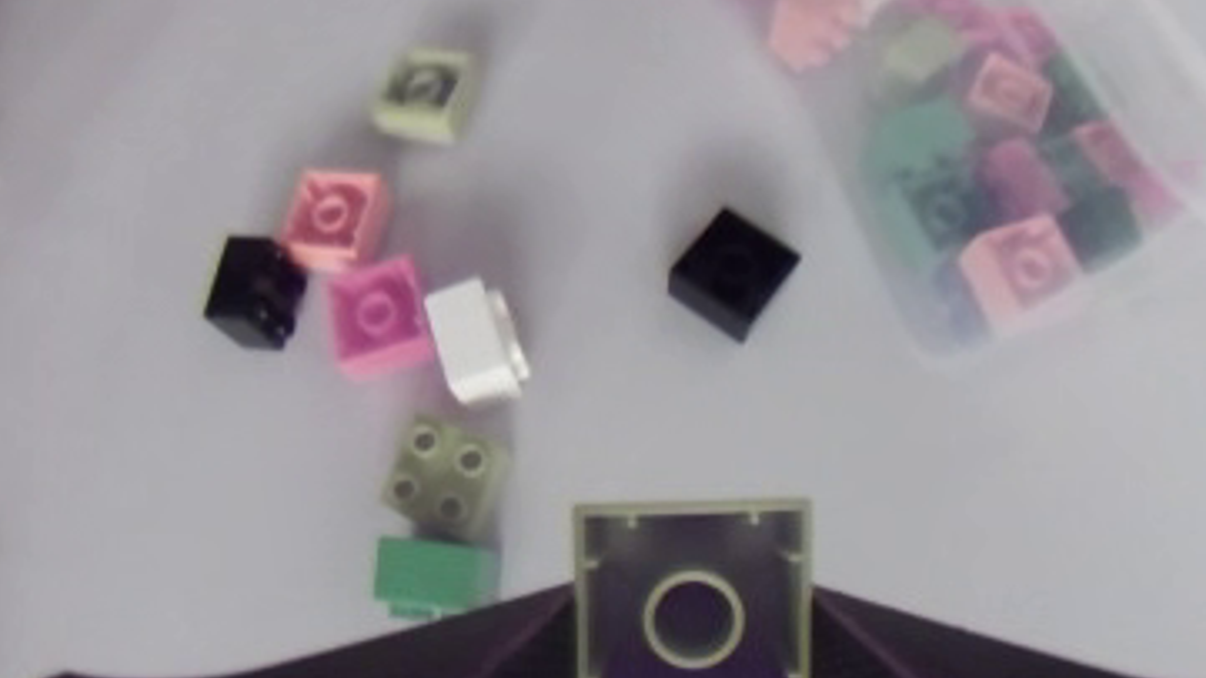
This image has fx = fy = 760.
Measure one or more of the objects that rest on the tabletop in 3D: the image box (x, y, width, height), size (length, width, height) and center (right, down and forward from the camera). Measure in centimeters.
- black toy brick: [204, 237, 103, 114], [3.1, 2.9, 3.1], [-12.1, -1.4, 25.3] cm
- white toy brick: [424, 277, 107, 130], [3.5, 2.4, 3.0], [-3.9, 0.3, 24.3] cm

